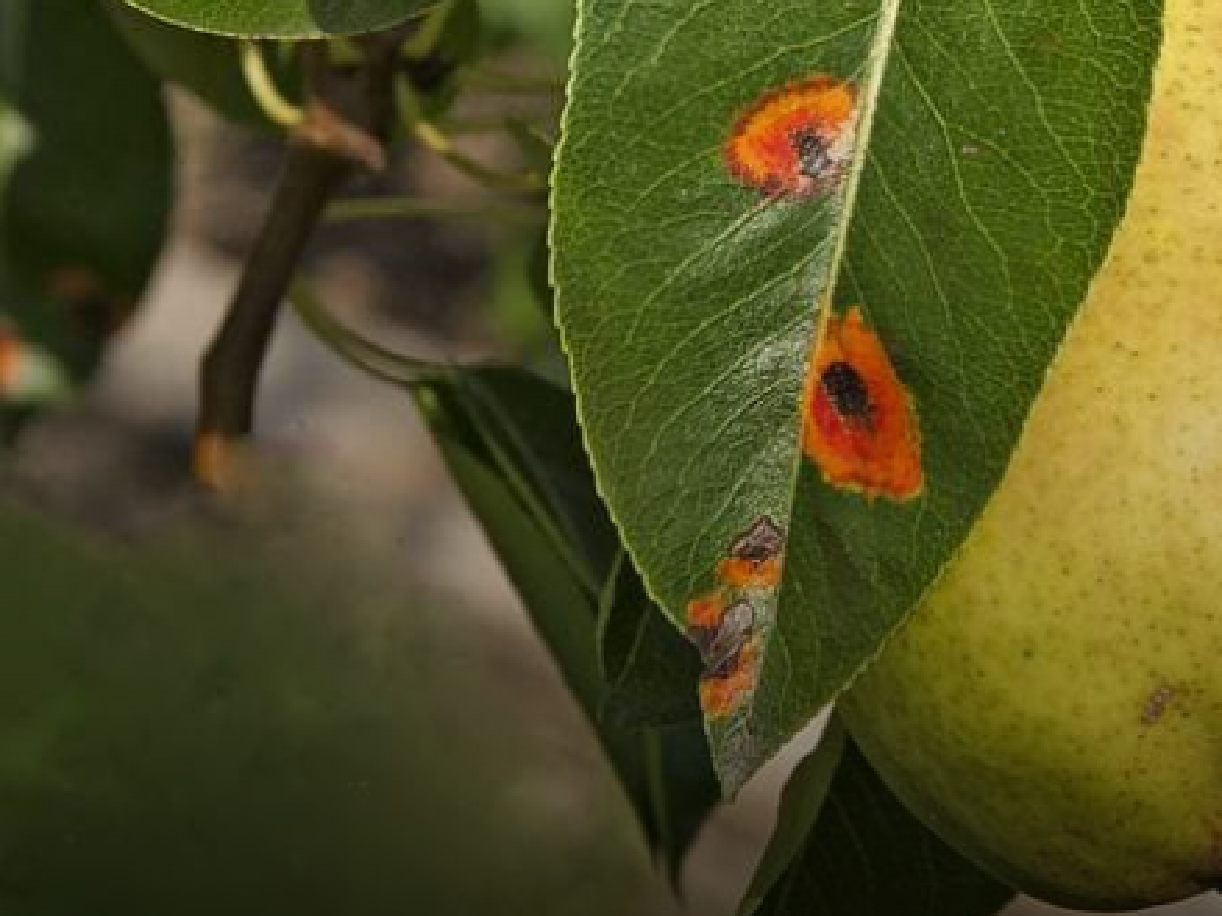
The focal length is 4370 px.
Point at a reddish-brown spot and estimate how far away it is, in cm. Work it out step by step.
Pixel: (861, 413)
Edge pixels: (833, 316), (883, 496)
Span in the image = √((883 - 833)² + (496 - 316)²) = 187 px
True span ≈ 1.6 cm
Depth = focal length × true span / span in the image = 4370 × 1.6 / 187 = 37.4 cm
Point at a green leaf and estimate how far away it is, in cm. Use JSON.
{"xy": [836, 193], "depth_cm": 37.5}
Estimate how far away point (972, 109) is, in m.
0.375
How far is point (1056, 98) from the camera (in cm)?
37.4
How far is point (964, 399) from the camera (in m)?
0.372
